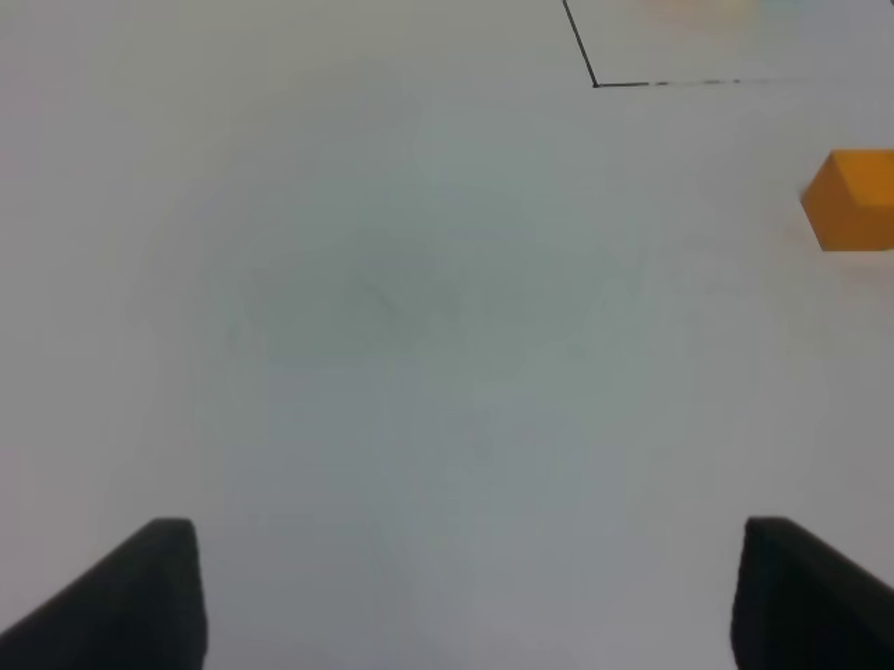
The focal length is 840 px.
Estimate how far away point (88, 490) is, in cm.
33.1
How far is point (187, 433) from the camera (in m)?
0.35
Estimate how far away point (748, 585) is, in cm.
11.9
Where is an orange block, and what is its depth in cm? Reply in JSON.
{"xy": [851, 200], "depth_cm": 43.4}
